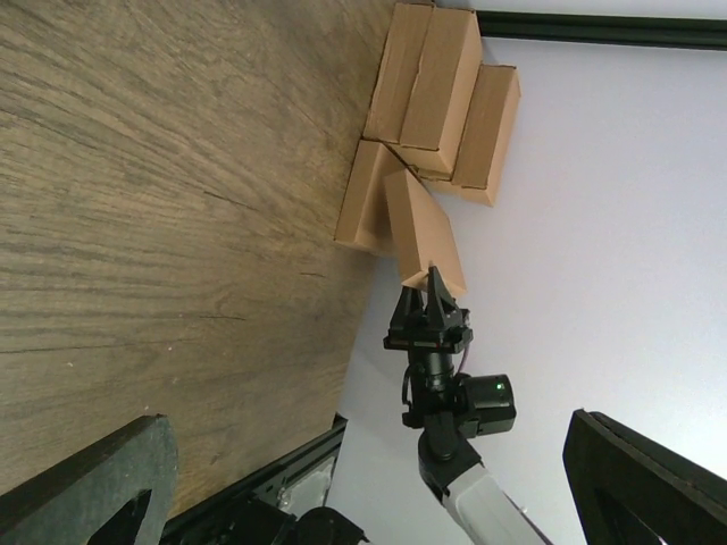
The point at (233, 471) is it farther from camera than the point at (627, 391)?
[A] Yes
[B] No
B
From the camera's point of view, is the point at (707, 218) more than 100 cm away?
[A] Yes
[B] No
B
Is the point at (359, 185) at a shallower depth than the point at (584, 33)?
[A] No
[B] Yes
B
